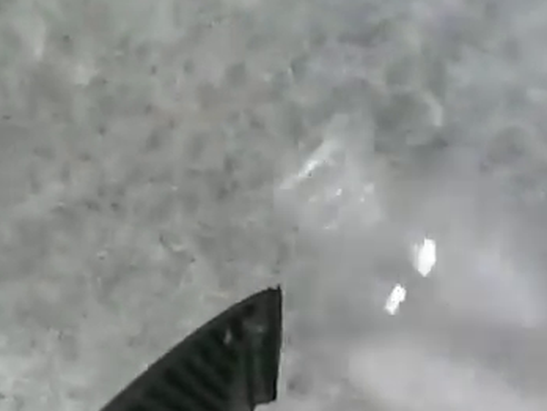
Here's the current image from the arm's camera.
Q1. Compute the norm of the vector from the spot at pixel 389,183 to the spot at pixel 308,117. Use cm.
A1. about 2.1 centimetres

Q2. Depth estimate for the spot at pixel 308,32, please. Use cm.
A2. about 13.2 centimetres

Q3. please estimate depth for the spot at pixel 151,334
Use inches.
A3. about 6.5 inches

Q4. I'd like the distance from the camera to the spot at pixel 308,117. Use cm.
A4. about 13.8 centimetres

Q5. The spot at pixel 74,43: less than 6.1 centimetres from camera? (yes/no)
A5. no

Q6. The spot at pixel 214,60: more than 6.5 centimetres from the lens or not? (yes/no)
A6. yes

